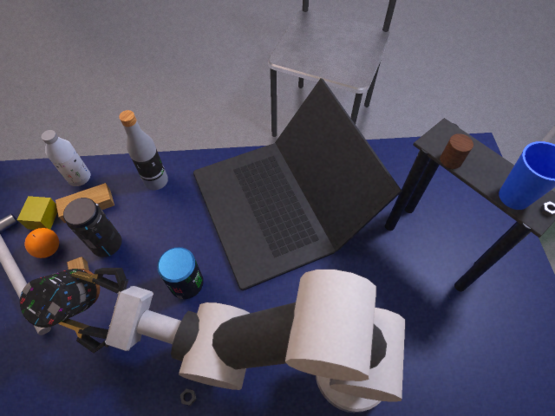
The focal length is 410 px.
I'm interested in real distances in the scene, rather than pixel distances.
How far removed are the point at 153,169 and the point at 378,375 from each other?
658 mm

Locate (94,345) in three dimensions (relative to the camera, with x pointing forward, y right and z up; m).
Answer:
(0.721, -0.323, -0.242)

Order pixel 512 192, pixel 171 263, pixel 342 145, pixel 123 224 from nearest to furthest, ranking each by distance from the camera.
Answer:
pixel 512 192 < pixel 171 263 < pixel 342 145 < pixel 123 224

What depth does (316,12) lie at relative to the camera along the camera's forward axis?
187.8cm

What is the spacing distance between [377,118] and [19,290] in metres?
1.80

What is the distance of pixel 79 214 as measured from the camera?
80.5 cm

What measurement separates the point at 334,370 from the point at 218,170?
0.64 metres

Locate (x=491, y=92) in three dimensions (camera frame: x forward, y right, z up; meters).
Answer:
(2.253, 1.178, 0.638)

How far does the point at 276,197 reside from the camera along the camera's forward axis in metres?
0.99

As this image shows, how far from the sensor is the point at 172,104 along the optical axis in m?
2.22

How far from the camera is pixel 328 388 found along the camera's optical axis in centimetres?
74.9

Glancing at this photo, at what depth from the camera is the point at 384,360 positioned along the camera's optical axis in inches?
23.16

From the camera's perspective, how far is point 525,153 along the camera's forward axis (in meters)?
0.60

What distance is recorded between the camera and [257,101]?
2224 millimetres

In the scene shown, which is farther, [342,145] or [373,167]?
[342,145]

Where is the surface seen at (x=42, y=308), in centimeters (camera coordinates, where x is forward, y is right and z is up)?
(67.0, -38.5, -16.6)

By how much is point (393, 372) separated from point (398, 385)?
0.02 m

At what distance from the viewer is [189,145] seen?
6.794ft

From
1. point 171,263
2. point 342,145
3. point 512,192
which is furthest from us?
point 342,145

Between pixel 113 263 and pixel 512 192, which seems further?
pixel 113 263

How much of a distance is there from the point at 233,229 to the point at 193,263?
170 mm

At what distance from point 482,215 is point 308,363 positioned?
674 mm
